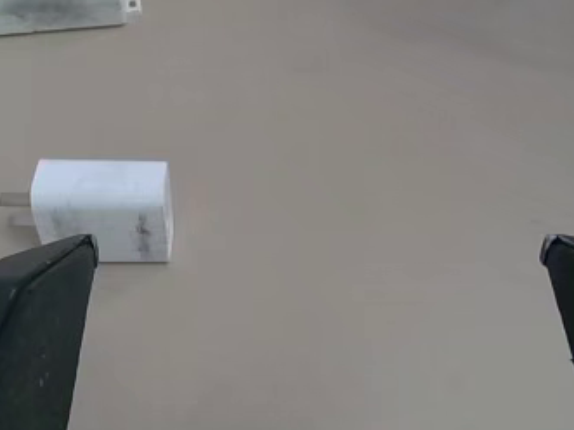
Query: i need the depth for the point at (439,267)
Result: 26.0 cm.
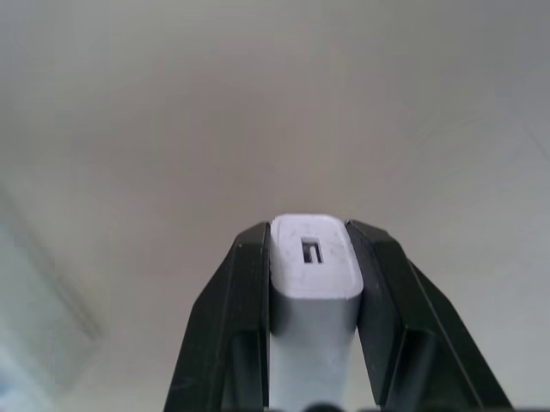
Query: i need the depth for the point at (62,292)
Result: 14.4 cm.
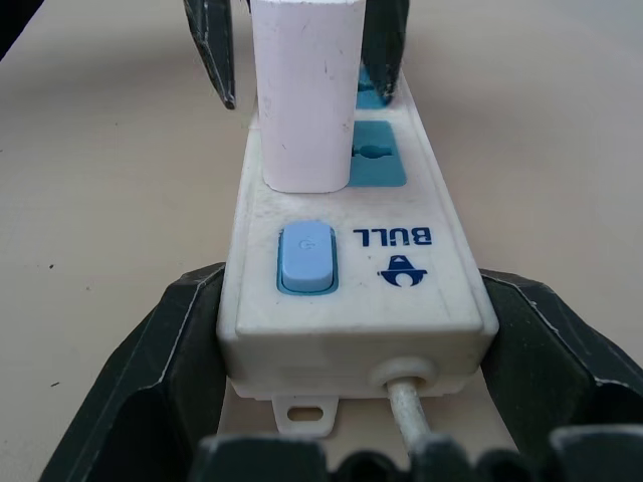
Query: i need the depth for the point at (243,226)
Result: 9.6 cm.
